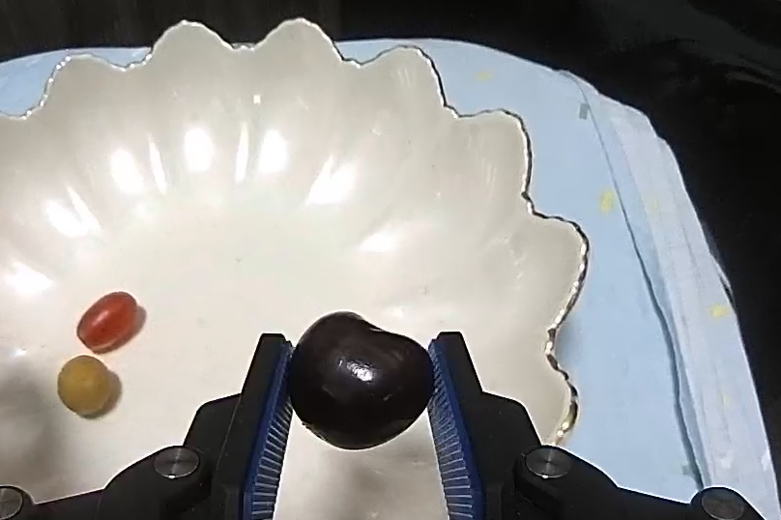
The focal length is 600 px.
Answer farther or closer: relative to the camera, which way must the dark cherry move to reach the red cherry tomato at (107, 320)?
Farther
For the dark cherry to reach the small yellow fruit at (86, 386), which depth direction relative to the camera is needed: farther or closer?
Farther
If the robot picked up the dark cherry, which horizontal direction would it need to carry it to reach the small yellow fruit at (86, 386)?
Left
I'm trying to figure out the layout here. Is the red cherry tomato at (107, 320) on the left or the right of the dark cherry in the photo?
Left
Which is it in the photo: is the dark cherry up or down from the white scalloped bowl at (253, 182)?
Down
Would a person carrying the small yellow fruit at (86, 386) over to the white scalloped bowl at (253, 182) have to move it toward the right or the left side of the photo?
Right
